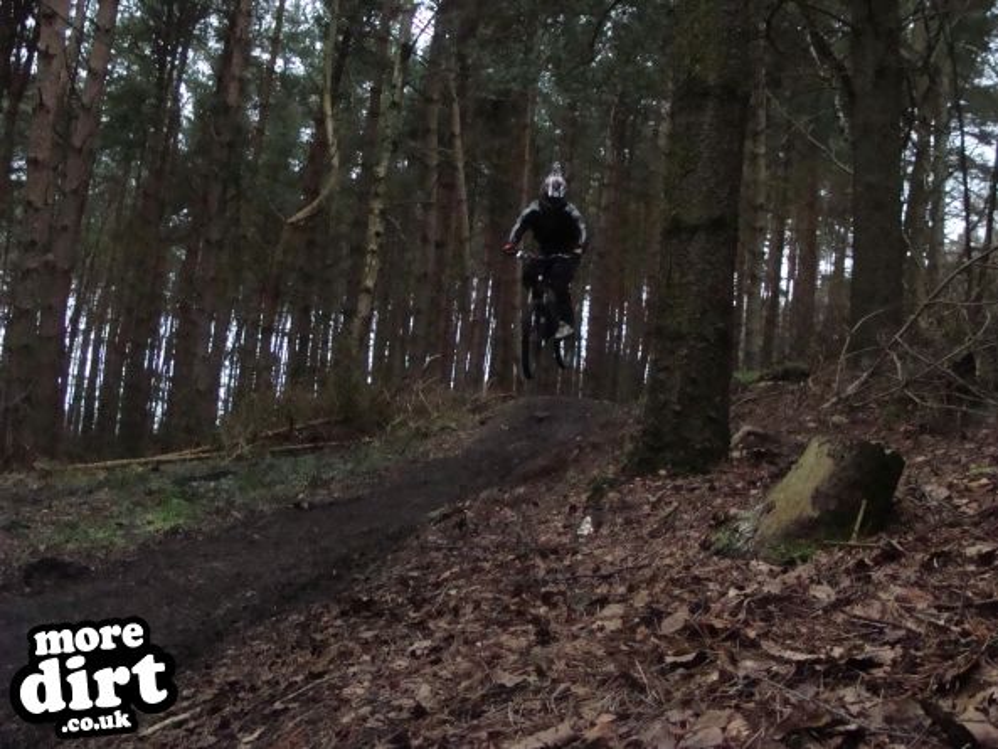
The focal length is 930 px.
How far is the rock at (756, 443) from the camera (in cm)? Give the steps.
Edge pixels: (730, 440), (783, 446)
Real span ≈ 34.6 cm
Apparent span = √((783 − 730)² + (446 − 440)²) = 53 px
Depth = focal length × real span ÷ apparent span = 930 × 34.6 ÷ 53 = 607.1 cm
